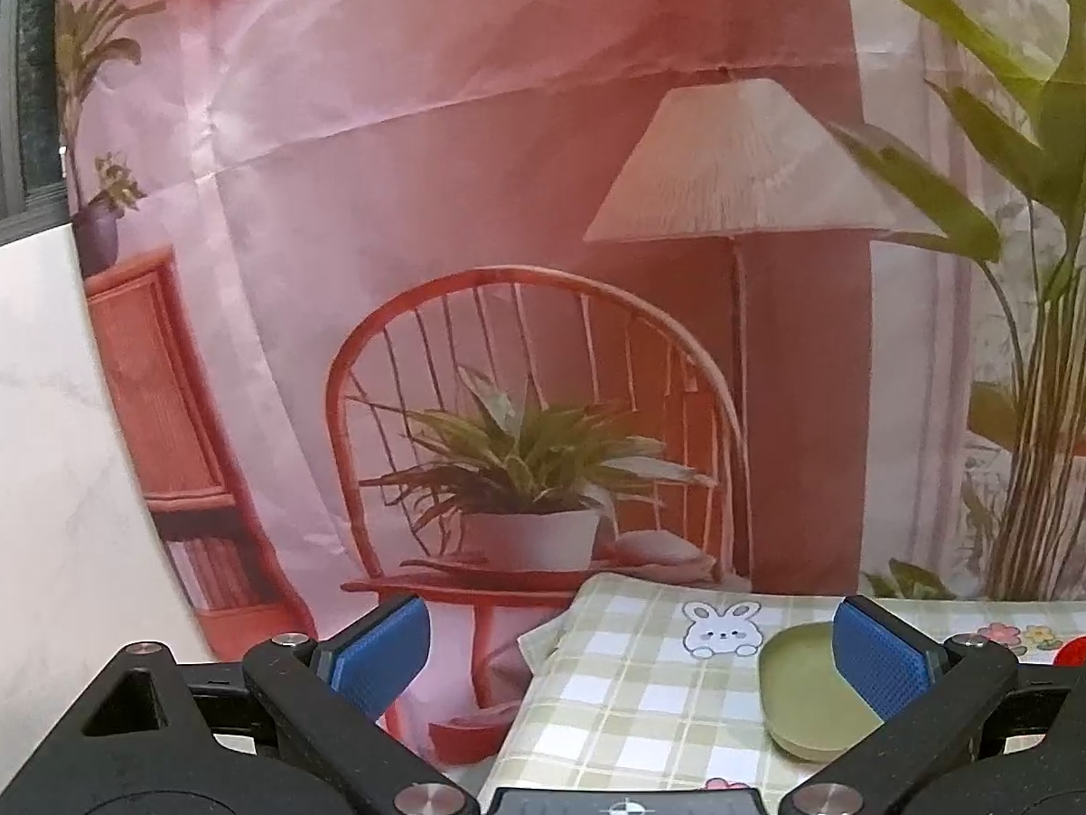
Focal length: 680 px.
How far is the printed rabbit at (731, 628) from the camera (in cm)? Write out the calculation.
Actual size ≈ 6.5 cm
Endpoints: (686, 630), (758, 628)
Size in pixels = √((758 − 686)² + (630 − 628)²) = 72 px
Depth = focal length × actual size / size in pixels = 680 × 6.5 / 72 = 61.4 cm
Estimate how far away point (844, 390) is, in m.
0.556
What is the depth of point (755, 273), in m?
0.516
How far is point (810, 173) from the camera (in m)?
0.472
